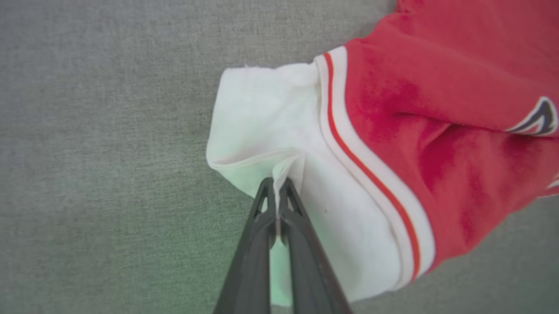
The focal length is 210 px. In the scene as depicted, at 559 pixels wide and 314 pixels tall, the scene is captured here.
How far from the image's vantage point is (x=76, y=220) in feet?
0.363

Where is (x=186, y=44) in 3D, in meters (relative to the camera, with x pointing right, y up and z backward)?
(-0.054, 0.064, -0.125)

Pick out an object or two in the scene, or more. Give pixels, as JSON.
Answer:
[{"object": "white sleeve", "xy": [262, 126]}]

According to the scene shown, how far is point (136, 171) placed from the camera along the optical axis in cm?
11.7

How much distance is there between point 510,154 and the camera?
0.131 metres

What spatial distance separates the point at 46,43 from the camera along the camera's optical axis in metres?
0.114

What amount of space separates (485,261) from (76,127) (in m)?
0.278

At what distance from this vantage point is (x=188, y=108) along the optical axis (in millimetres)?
123

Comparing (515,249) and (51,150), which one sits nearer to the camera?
(51,150)

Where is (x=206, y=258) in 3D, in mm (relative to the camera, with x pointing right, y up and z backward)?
(-42, -62, -124)

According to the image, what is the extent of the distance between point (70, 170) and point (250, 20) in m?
0.132

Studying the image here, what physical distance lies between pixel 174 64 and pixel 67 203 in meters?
0.095

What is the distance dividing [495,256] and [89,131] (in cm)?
27.8

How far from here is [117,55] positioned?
0.120m

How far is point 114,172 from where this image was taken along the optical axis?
0.115 meters

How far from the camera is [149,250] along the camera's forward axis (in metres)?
0.118

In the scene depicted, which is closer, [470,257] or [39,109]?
[39,109]
